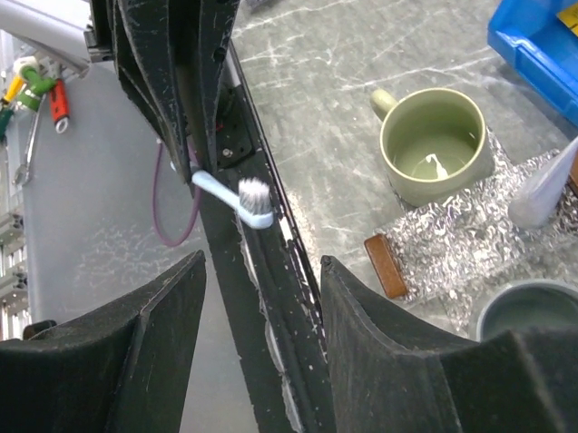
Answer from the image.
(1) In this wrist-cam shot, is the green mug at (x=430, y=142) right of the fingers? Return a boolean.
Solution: True
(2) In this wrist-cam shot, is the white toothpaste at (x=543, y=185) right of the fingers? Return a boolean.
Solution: True
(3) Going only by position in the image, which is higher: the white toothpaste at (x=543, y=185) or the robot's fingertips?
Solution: The white toothpaste at (x=543, y=185)
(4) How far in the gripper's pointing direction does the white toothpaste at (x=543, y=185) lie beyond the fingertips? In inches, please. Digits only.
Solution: 3.6
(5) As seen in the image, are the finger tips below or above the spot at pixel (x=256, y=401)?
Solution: Above
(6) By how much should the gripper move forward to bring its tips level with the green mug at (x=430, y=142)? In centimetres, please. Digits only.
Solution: 25.8
